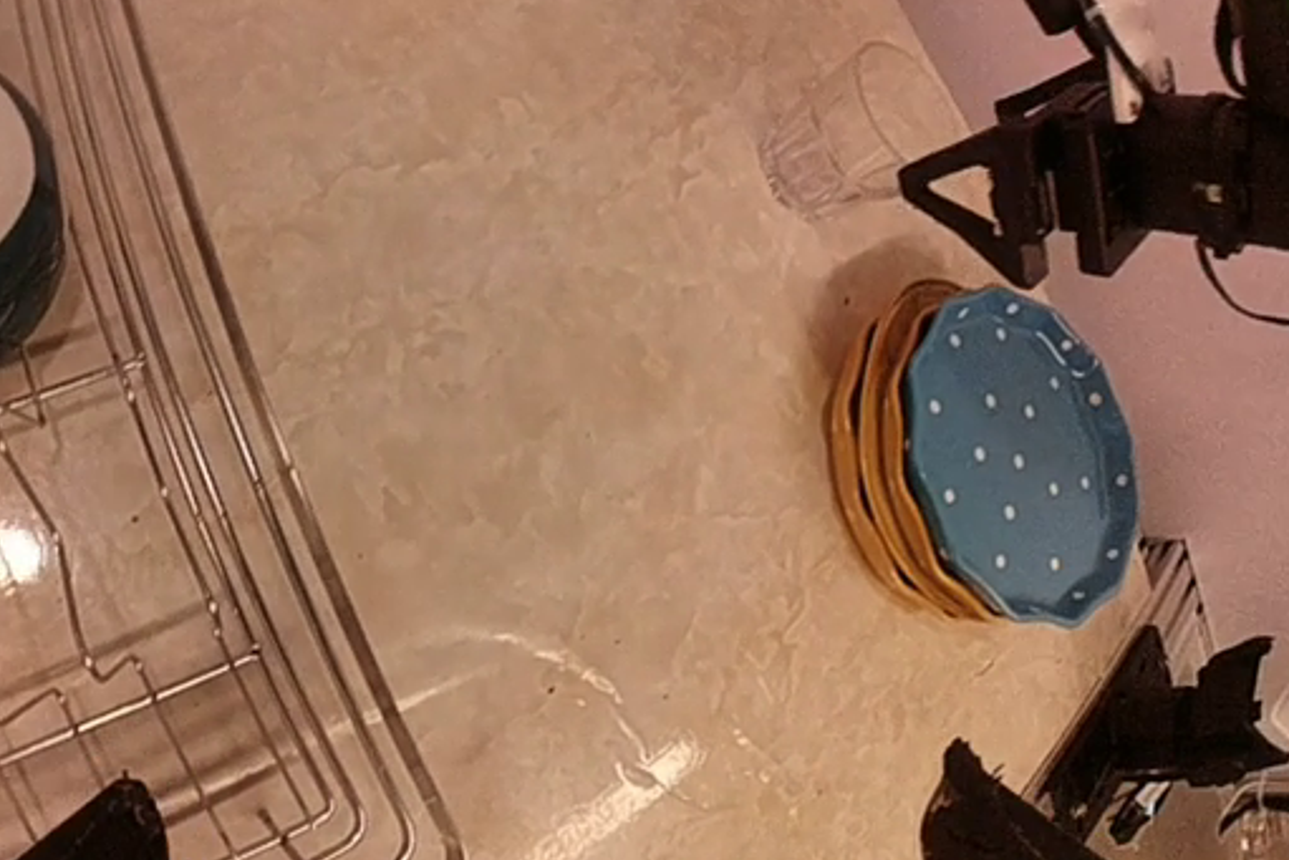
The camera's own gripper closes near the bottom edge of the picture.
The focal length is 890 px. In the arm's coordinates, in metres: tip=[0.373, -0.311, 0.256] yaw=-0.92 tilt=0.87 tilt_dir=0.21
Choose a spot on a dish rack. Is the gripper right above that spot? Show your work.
Dish rack: at (29, 583)
Going straight down, the gripper lands at: (242, 714)
Offset right in the image ≈ -0.081 m
Offset up in the image ≈ 0.042 m
Image right, in the arm's axes = (cos(yaw), sin(yaw)) = (cos(-0.92), sin(-0.92)) = (0.606, -0.796)
Image up, in the arm's axes = (-sin(yaw), cos(yaw)) = (0.796, 0.606)
Move = offset right × image right + offset up × image up = -0.081 × (0.606, -0.796) + 0.042 × (0.796, 0.606) = (-0.016, 0.090) m
Target = tip + move = (0.373, -0.311) + (-0.016, 0.090) = (0.357, -0.221) m
Length of the move = √((-0.016)² + 0.090²) = 0.091 m
Lined up (within 0.02 m)? 0.091 ≥ 0.02, so no
